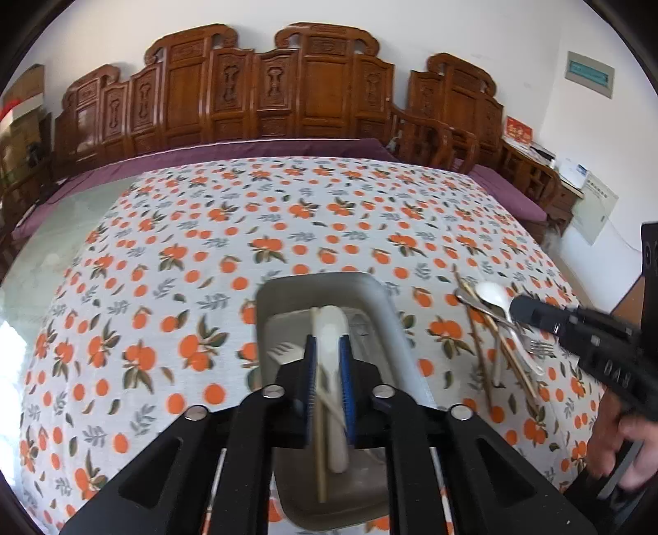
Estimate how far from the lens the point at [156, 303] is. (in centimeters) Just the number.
25.5
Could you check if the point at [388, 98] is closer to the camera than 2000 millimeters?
Yes
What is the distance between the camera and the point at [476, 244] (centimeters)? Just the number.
41.0
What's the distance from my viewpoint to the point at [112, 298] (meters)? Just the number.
0.246
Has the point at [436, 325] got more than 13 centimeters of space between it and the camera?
Yes
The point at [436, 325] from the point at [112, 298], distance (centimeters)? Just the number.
41.9
